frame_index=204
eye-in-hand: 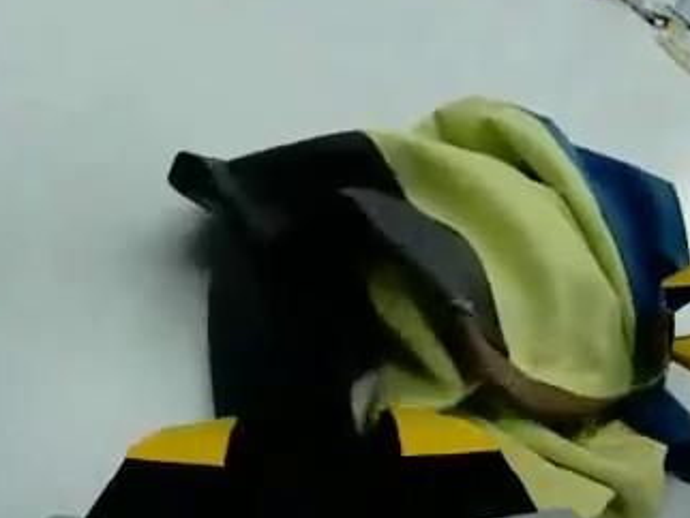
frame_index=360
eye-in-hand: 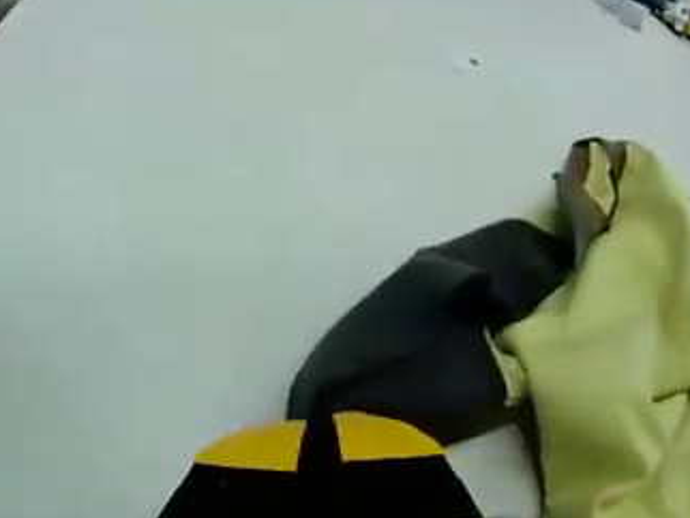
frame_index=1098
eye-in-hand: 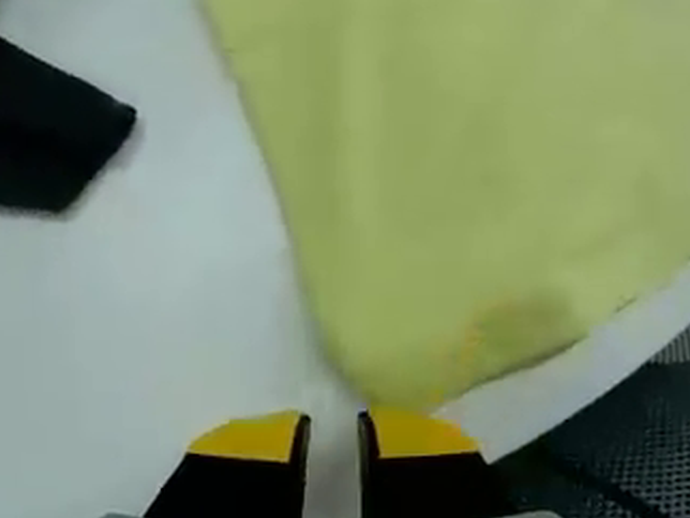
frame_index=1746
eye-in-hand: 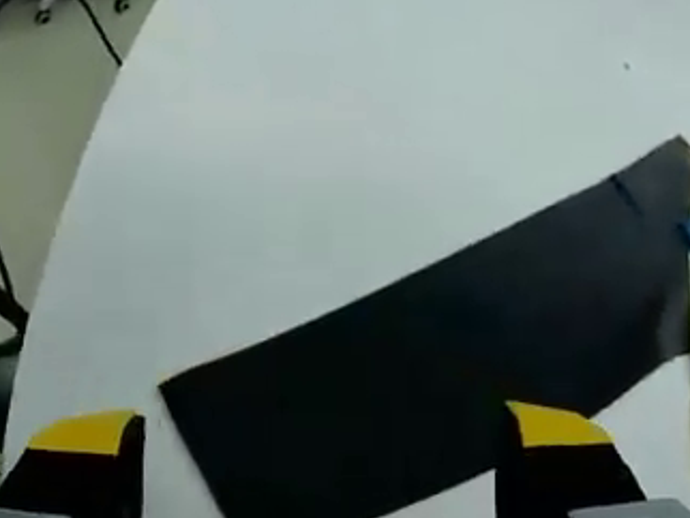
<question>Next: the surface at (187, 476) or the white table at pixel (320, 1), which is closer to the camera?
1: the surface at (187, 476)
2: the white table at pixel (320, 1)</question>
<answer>1: the surface at (187, 476)</answer>
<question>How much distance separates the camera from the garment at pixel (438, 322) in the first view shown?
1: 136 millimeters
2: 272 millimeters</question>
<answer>1: 136 millimeters</answer>
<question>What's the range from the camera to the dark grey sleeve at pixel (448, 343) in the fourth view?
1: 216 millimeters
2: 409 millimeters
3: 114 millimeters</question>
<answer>1: 216 millimeters</answer>
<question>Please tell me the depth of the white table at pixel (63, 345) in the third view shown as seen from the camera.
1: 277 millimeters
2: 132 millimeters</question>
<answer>2: 132 millimeters</answer>
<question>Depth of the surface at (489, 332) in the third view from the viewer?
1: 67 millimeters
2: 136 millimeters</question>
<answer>2: 136 millimeters</answer>
